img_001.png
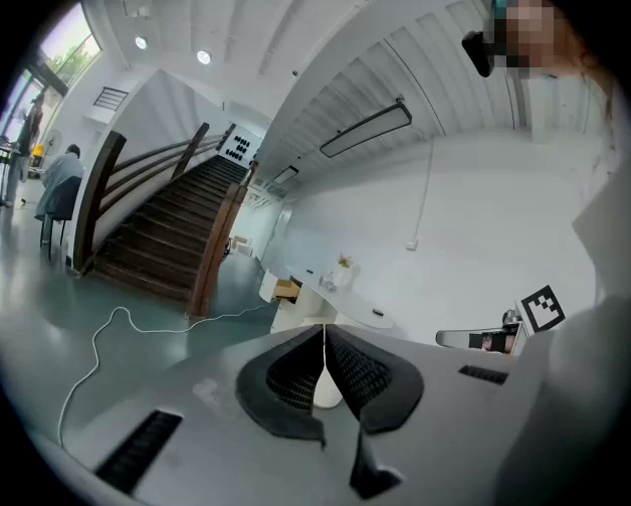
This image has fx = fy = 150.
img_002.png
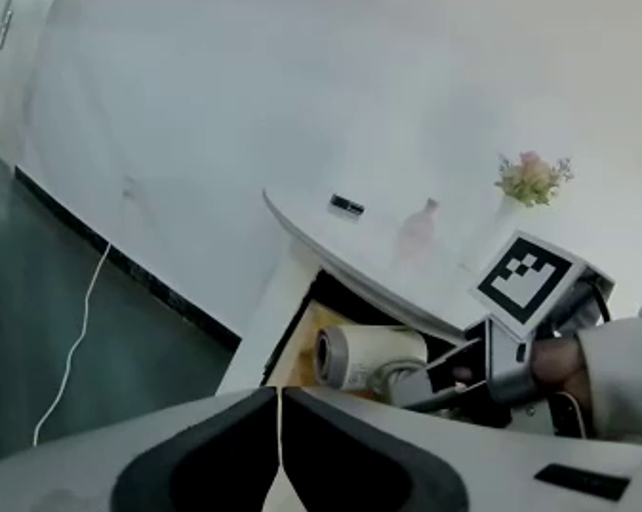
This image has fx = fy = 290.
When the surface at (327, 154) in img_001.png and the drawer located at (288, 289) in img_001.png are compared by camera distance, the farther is the surface at (327, 154) in img_001.png.
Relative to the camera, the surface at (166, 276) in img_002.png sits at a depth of 4 feet.
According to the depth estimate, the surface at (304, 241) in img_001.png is 8 feet from the camera.
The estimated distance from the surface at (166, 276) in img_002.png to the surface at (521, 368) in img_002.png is 4 feet.
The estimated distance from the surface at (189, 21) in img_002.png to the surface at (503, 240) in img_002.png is 4 feet.
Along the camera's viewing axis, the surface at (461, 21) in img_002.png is 2 feet out.
